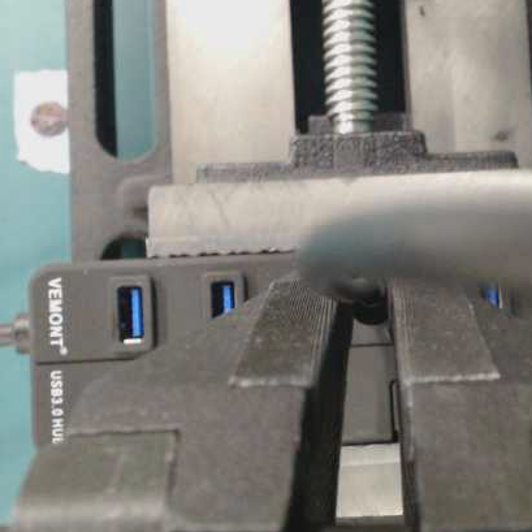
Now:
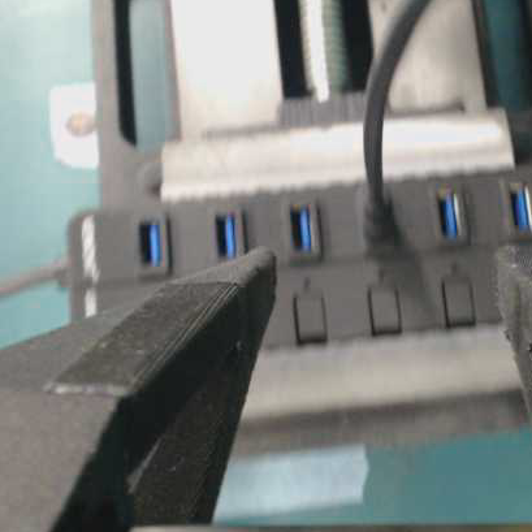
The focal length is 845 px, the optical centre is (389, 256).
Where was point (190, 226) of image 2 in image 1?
[180, 294]
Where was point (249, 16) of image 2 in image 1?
[258, 13]
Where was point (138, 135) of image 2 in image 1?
[118, 142]
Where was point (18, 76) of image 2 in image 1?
out of view
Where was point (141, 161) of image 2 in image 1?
[122, 175]
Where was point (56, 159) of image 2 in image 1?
[19, 161]
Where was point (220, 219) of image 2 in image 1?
[217, 287]
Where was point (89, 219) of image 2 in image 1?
[57, 279]
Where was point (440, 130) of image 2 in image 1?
[486, 189]
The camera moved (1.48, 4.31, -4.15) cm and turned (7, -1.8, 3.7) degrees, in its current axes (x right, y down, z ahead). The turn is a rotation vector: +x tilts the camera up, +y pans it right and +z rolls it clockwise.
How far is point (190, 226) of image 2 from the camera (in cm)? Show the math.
Same point in image 1: (180, 294)
Lens distortion: small
Without the rotation = (180, 294) rotated by (-7, 1.8, -3.7) degrees = (212, 411)
Shift in y = 411 - 226 = 185 px
Pixels from centre = 411 - 256 = 155 px
Depth = (focal length * move down - pixels from centre * move ahead) / shift = (845 * 4.31 - 155 * (-4.15)) / 185 = (3641.95 - (-643.25)) / 185 = 4285.2 / 185 = 23.2 cm
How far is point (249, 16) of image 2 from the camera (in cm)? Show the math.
Same point in image 1: (258, 13)
Lens distortion: small
Without the rotation = (258, 13) rotated by (-7, 1.8, -3.7) degrees = (277, 130)
Shift in y = 130 - 16 = 114 px
Pixels from centre = 130 - 256 = -126 px
Depth = (focal length * move down - pixels from centre * move ahead) / shift = (845 * 4.31 - (-126) * (-4.15)) / 114 = (3641.95 - 522.9) / 114 = 3119.05 / 114 = 27.4 cm
